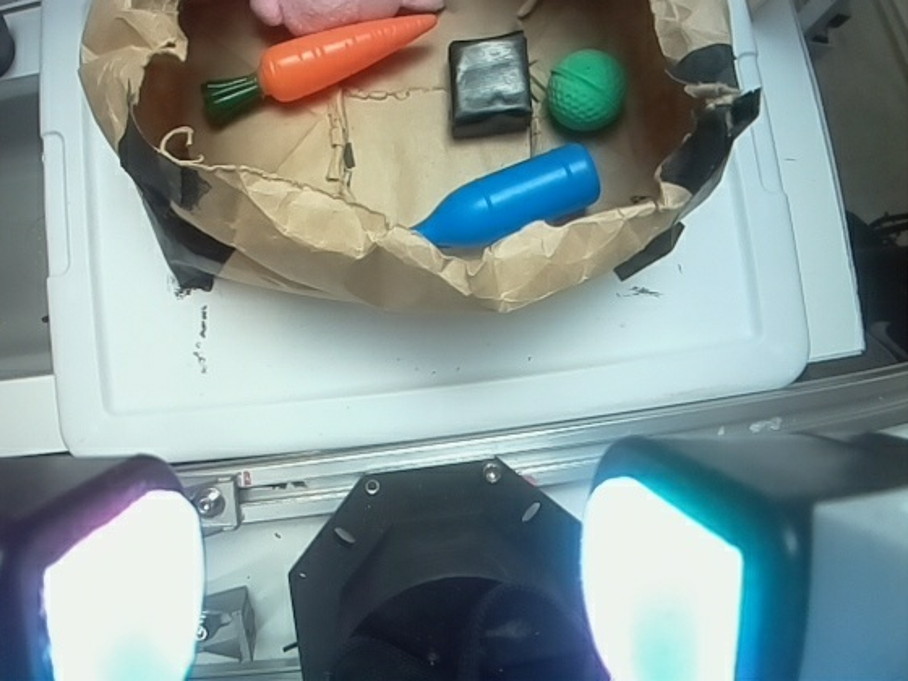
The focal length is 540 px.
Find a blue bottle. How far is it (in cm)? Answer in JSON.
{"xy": [553, 185], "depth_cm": 26.0}
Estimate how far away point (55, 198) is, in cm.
30.3
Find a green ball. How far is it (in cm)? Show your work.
Pixel: (589, 81)
Opposite edges: (586, 51), (586, 130)
Apparent size = 130 − 51 = 79 px
True size ≈ 4.0 cm
Depth = focal length × true size ÷ apparent size = 540 × 4.0 ÷ 79 = 27.3 cm
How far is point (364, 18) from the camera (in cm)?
27.8
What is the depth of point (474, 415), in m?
0.29
